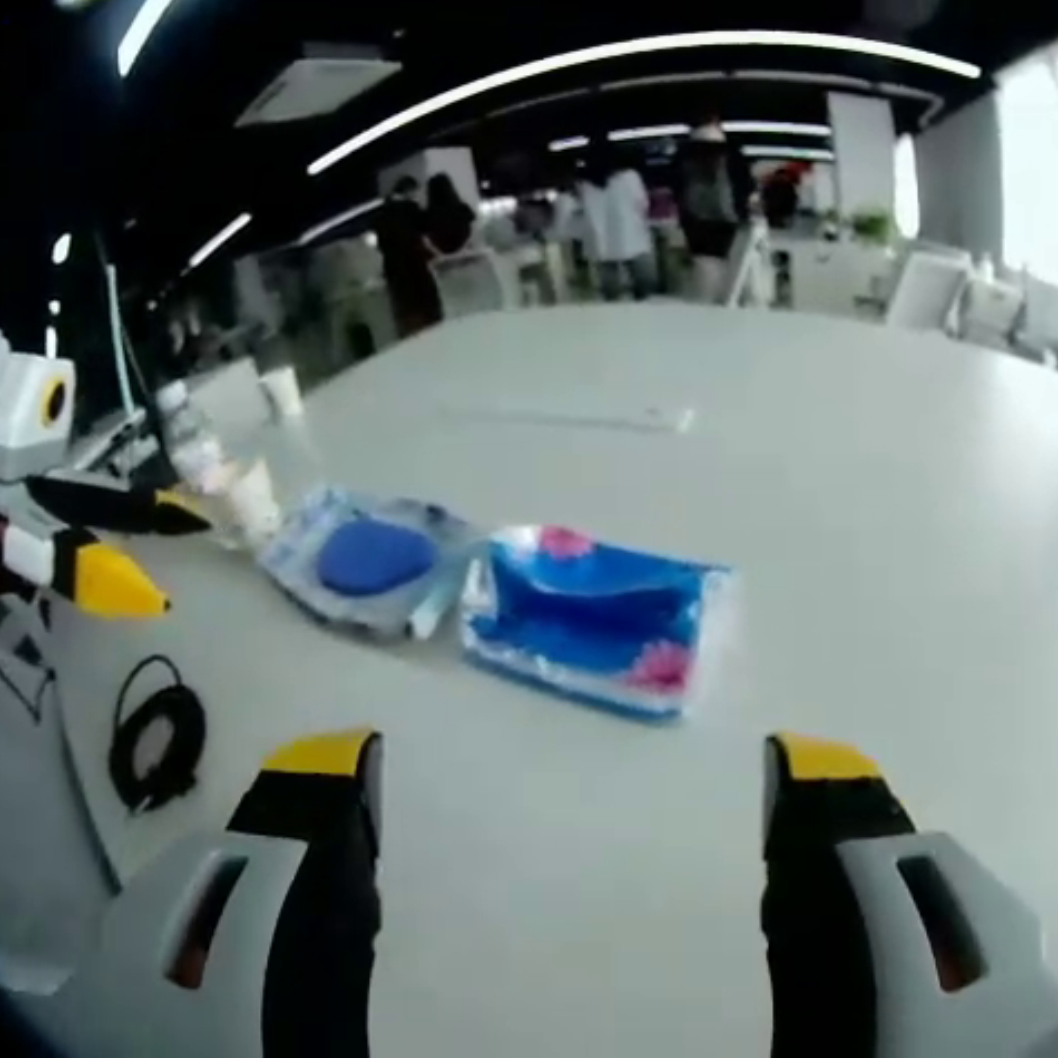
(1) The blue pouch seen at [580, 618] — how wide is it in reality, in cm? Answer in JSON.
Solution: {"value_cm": 13}
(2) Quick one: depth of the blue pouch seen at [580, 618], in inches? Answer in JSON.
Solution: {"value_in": 10}
